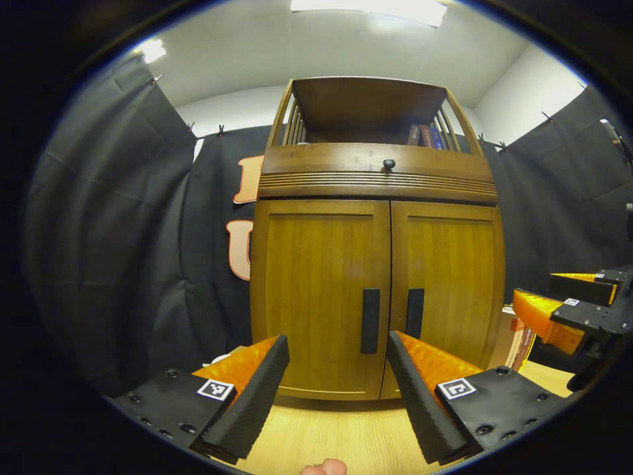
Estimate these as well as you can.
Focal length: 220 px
Where in the image do you see the round black knob, and how far from the camera (in centimeters)? Return JSON.
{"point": [388, 163], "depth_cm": 38.9}
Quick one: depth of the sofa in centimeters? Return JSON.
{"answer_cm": null}
Checking: how far is pixel [440, 216] from my camera right now in centimeters? Return JSON.
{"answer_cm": 37.2}
